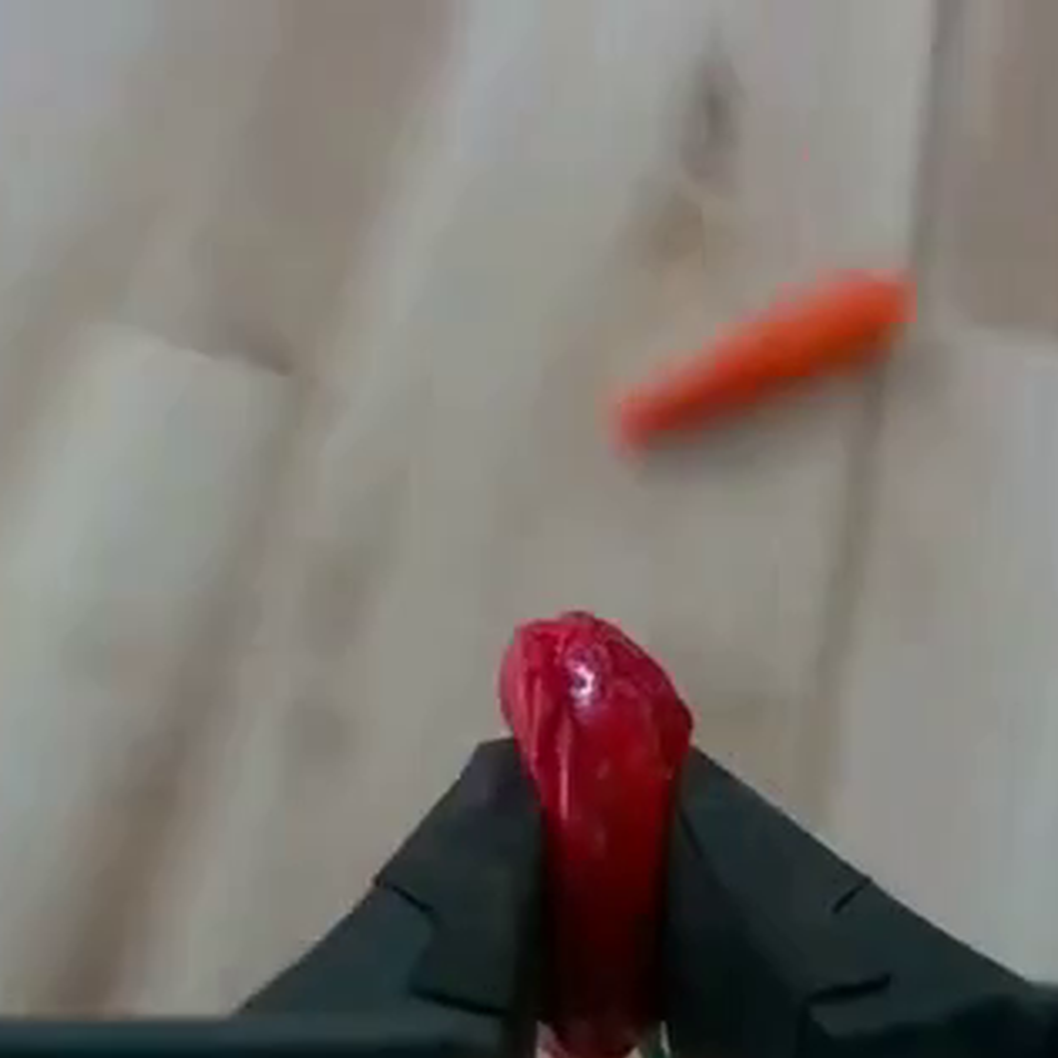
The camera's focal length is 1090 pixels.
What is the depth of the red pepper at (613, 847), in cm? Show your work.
Actual size: about 3.7 cm
Edges: (583, 614), (638, 1037)
Size in pixels = sqrt((638 - 583)^2 + (1037 - 614)^2) = 427 px
Distance = focal length * actual size / size in pixels = 1090 * 3.7 / 427 = 9.4 cm
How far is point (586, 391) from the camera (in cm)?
19.2
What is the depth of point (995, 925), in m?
0.17
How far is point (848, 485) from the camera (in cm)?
18.8
